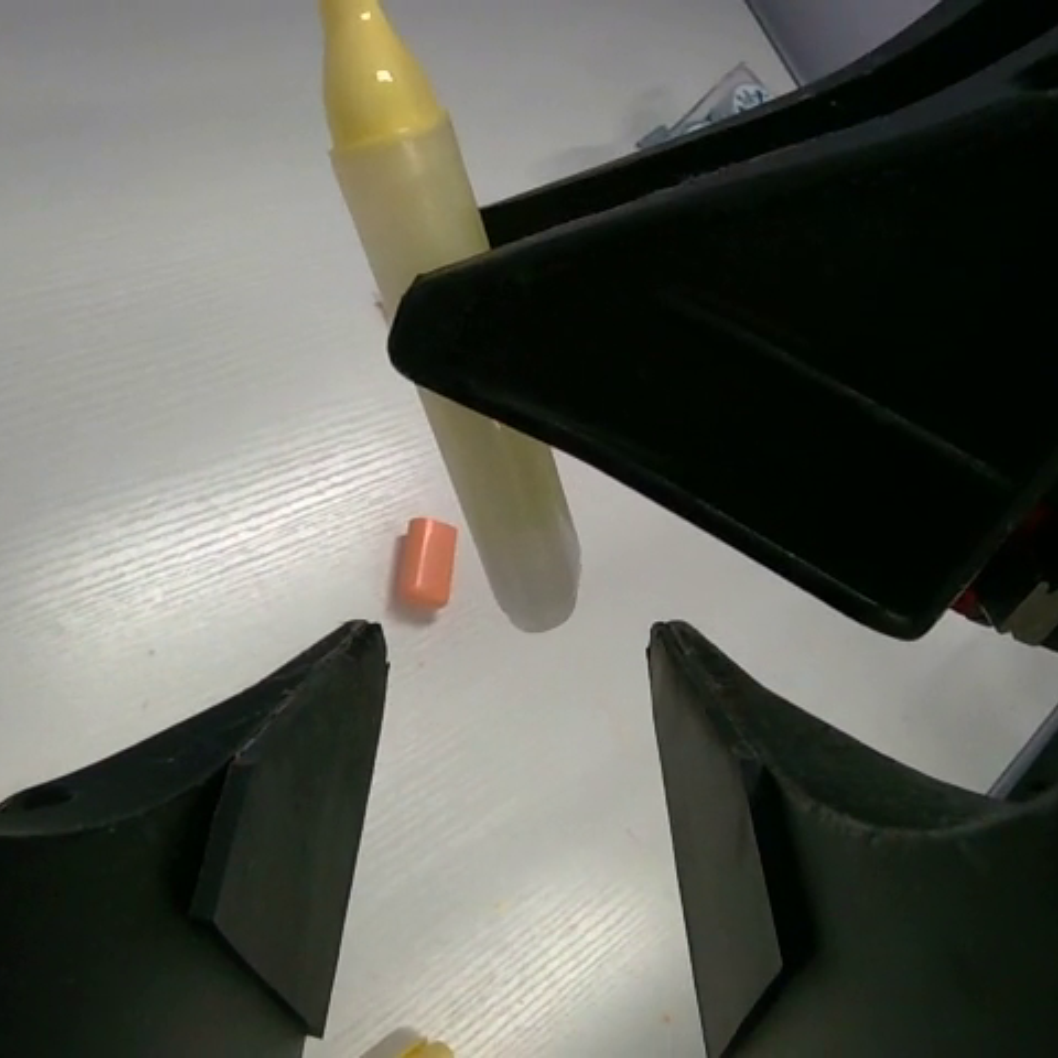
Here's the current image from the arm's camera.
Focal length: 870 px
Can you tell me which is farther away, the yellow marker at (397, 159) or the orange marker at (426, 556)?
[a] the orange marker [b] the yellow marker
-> a
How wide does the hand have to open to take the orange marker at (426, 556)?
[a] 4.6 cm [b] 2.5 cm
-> b
